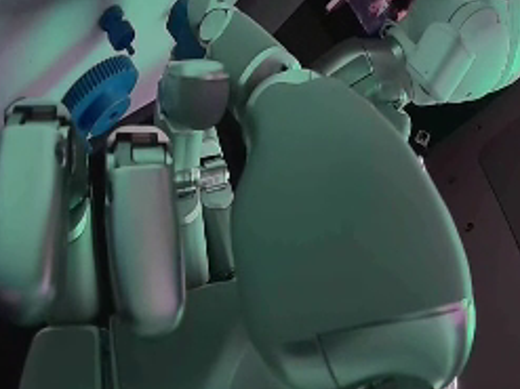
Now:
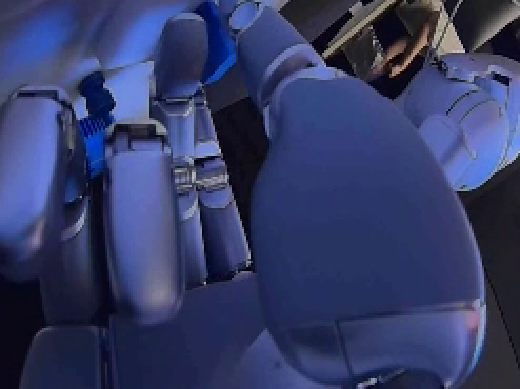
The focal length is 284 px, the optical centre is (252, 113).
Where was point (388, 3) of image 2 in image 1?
out of view
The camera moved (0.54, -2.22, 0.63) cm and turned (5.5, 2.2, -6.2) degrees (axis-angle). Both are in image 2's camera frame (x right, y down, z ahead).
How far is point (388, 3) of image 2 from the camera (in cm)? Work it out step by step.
Same point in image 1: out of view, so can't triangulate
Depth by eye ≈ 132.5 cm
